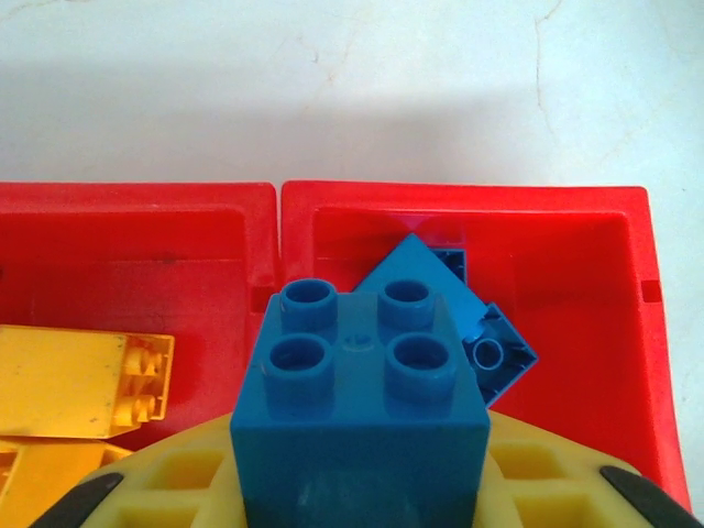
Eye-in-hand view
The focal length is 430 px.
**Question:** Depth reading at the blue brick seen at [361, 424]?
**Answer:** Around 55 millimetres.

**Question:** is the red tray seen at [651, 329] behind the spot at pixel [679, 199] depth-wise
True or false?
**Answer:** False

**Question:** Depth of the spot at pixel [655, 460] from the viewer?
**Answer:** It's 131 millimetres away.

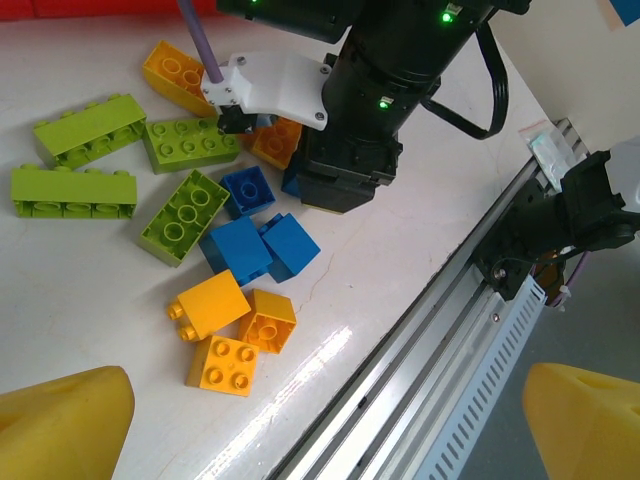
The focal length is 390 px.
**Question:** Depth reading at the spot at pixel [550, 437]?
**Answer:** Around 84 millimetres.

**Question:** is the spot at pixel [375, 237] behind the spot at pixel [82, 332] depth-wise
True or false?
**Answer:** True

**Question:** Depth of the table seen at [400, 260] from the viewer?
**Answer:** It's 385 millimetres away.

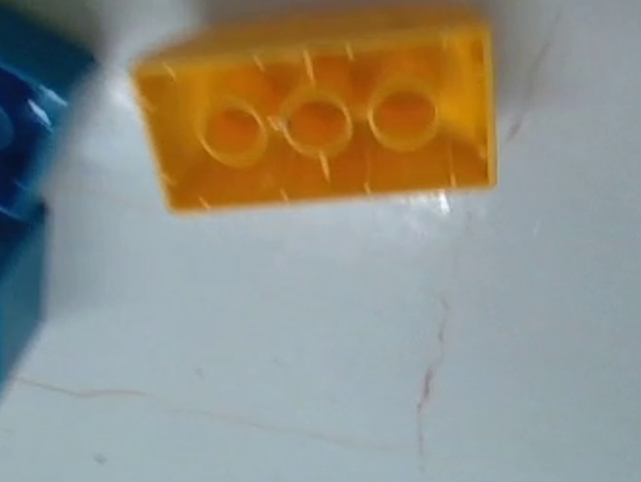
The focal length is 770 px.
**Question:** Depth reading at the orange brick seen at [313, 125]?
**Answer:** Around 141 millimetres.

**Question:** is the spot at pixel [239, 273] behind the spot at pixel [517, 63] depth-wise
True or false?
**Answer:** True

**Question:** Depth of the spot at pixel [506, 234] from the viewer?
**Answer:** It's 174 millimetres away.

